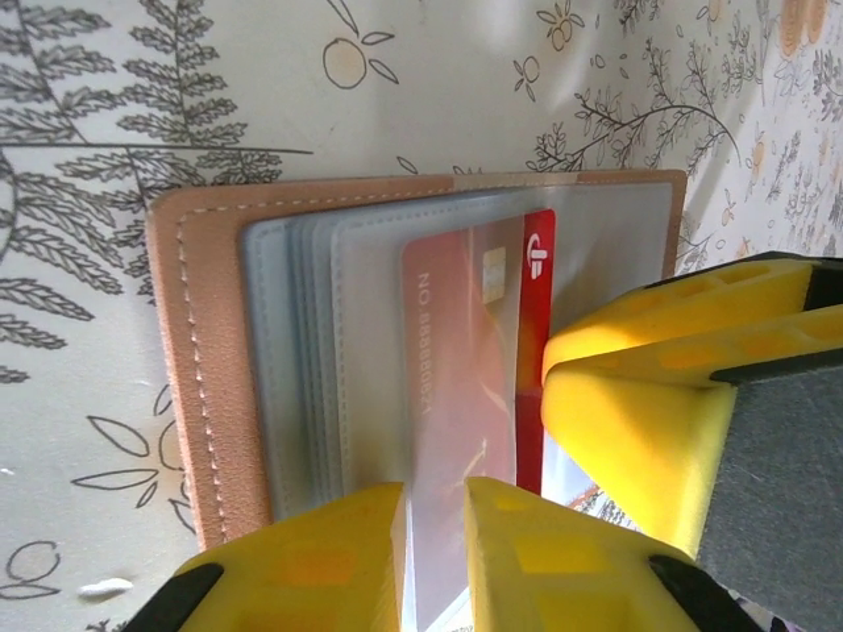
Input: How far is the red credit card at (476, 316) from the end effector fingertips?
Output: The red credit card at (476, 316) sits 3.8 centimetres from the gripper's fingertips.
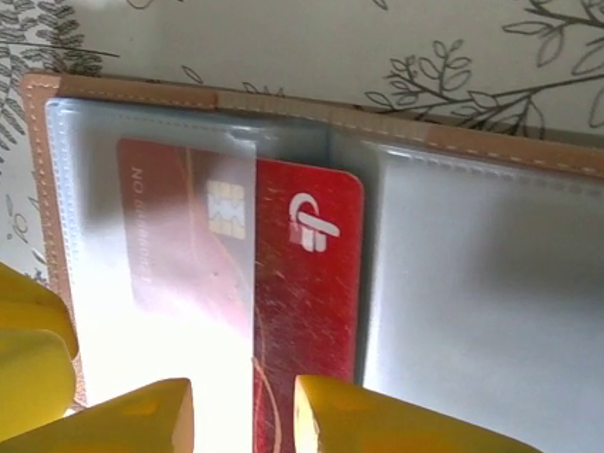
Input: How far is the red credit card at (308, 206) from the end effector fingertips?
Output: The red credit card at (308, 206) sits 3.5 centimetres from the gripper's fingertips.
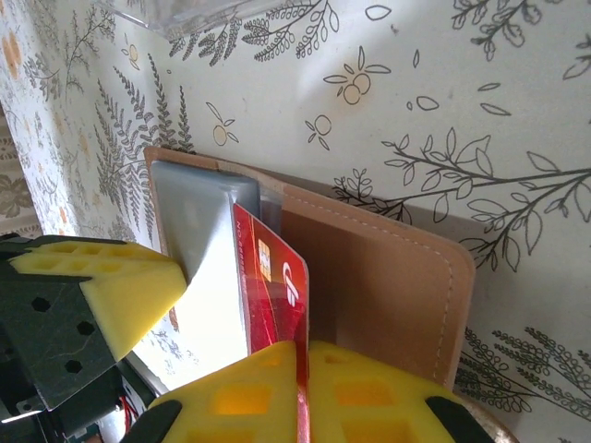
Input: How far is the red credit card at (273, 272) from the end effector fingertips?
Output: The red credit card at (273, 272) sits 2.4 centimetres from the gripper's fingertips.
